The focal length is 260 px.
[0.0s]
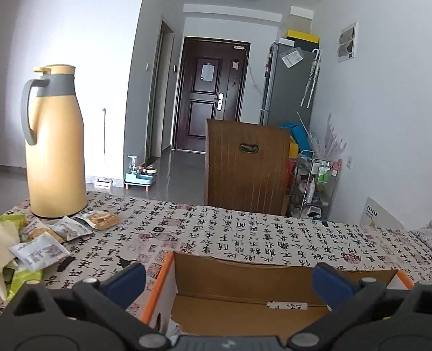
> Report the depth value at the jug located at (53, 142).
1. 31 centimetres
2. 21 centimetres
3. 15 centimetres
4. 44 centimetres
4
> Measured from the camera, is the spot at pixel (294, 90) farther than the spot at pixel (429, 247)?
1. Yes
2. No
1
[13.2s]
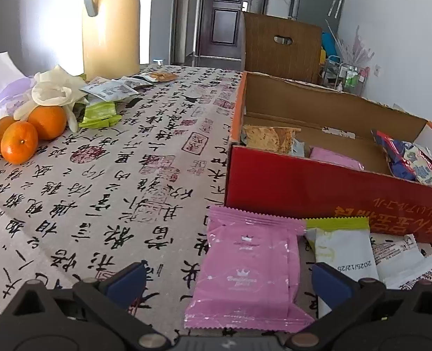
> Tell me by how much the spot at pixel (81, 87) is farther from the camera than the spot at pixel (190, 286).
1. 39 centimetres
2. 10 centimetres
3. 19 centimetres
3
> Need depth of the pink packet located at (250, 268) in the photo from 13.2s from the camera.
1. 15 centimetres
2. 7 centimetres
1
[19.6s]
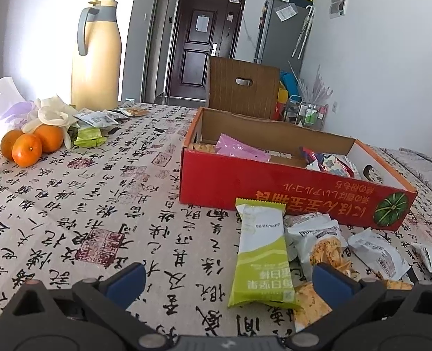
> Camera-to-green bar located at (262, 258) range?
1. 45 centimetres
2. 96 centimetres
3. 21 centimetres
3
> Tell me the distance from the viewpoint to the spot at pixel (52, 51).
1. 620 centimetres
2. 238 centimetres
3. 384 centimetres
2
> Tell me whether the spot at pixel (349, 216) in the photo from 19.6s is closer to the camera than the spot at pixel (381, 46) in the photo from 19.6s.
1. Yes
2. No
1
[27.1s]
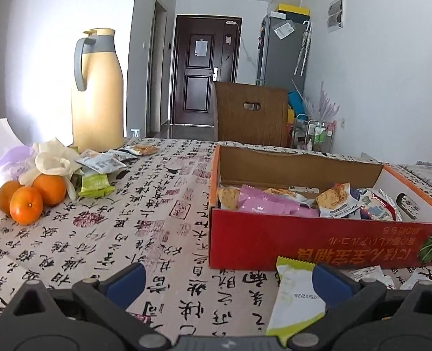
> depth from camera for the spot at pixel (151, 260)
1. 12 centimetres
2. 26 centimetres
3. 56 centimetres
2
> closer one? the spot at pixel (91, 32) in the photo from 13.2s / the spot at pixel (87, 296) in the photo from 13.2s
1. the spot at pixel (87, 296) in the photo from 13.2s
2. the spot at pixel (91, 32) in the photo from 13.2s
1
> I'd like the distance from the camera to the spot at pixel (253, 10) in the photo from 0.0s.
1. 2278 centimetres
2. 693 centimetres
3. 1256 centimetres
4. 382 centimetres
4
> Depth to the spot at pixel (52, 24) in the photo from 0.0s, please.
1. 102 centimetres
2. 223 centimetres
2
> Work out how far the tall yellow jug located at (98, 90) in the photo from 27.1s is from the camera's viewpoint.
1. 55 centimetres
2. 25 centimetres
1
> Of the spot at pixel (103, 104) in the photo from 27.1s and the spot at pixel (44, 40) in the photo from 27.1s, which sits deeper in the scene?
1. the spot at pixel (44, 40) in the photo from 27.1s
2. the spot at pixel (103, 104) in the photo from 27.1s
1
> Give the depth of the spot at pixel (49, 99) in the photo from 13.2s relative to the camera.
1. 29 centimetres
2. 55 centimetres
1
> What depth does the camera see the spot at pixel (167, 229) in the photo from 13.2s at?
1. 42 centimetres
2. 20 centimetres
2
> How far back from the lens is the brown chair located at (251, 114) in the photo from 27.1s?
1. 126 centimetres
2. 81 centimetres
1
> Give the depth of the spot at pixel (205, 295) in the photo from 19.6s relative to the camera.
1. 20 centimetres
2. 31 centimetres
1
